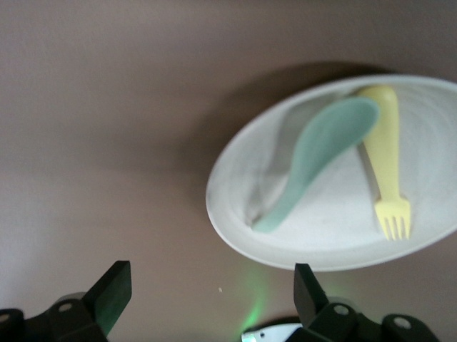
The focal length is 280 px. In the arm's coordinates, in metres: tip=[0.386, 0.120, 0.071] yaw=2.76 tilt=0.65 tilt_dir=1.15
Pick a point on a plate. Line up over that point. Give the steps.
Plate: at (322, 246)
Spot straight below the gripper: (219, 199)
Gap right in the picture ≈ 0.099 m
Gap up in the picture ≈ -0.082 m
Picture right, in the arm's axes = (cos(yaw), sin(yaw)) = (cos(2.76), sin(2.76)) = (-0.928, 0.372)
Picture up, in the arm's axes = (-sin(yaw), cos(yaw)) = (-0.372, -0.928)
Move = gap right * picture right + gap up * picture up = 0.099 * (-0.928, 0.372) + (-0.082) * (-0.372, -0.928) = (-0.061, 0.113) m
Goal = tip + move = (0.386, 0.120) + (-0.061, 0.113) = (0.325, 0.233) m
Distance to move = sqrt((-0.061)^2 + 0.113^2) = 0.128 m
Lined up before moving (within 0.02 m)? 0.128 >= 0.02, so no
